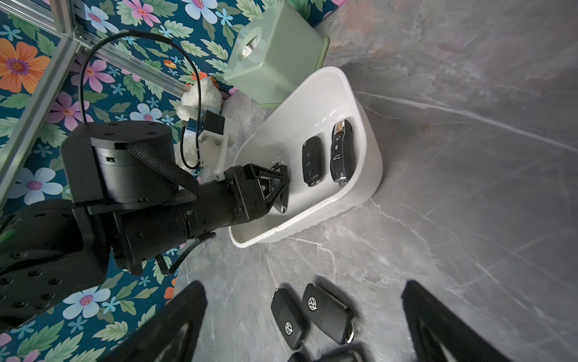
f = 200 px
The TCP reaches the car key at pixel column 326, row 311 after a tool-frame translation of 30 mm to the right, 130 mm down and 73 mm forward.
